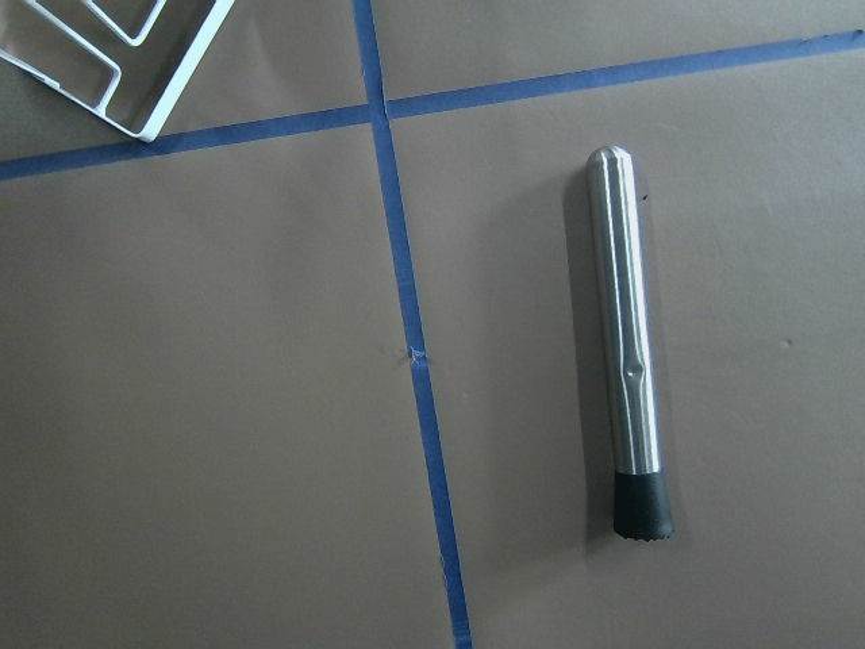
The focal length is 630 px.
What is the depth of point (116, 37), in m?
0.327
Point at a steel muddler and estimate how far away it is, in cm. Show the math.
Location: (625, 344)
Opposite edges: (601, 147), (645, 539)
Size in pixels = √((645 − 601)² + (539 − 147)²) = 394 px
Actual size ≈ 21.2 cm
Depth = focal length × actual size ÷ size in pixels = 630 × 21.2 ÷ 394 = 33.9 cm
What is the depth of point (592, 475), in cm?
35.4
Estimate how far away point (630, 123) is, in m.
0.340
